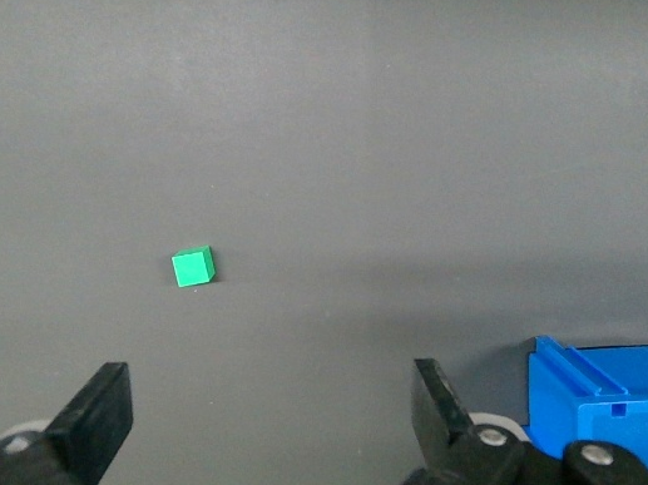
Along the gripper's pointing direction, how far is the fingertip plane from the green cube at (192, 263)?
37.1 centimetres
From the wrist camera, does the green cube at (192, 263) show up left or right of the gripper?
Left
